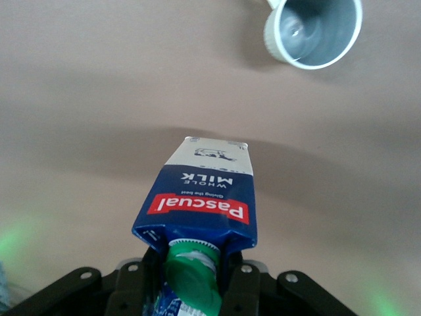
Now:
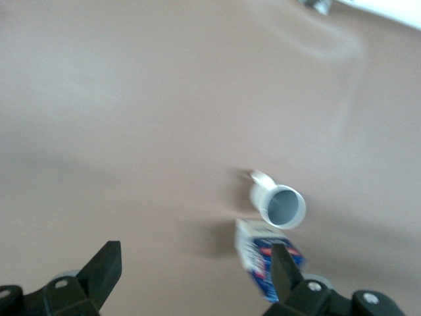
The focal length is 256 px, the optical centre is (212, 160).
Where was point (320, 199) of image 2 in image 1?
[391, 28]
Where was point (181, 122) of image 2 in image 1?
out of view
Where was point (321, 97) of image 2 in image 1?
out of view
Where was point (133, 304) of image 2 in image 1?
[110, 207]
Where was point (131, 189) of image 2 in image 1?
[65, 42]
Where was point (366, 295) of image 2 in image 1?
on the gripper
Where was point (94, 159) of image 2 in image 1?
out of view
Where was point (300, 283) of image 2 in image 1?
on the gripper
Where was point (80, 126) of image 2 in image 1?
out of view
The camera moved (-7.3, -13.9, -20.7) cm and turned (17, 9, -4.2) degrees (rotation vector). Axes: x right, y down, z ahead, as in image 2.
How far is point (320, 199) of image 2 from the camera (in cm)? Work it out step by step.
Match in image 1: (391, 28)
Lens distortion: small
Corrected for the turn = (391, 28) rotated by (-17, -9, 4.2) degrees = (329, 130)
Parallax in y = 130 - 199 = -69 px
Pixels from centre = 130 - 160 = -30 px
Depth = (focal length * move down - pixels from centre * move ahead) / parallax = (256 * (-13.9) - (-30) * (-20.7)) / (-69) = (-3558.4 - 621) / (-69) = -4179.4 / (-69) = 60.6 cm
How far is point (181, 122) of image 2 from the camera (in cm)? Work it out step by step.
Match in image 1: out of view, so can't triangulate
Estimated depth ≈ 55.5 cm
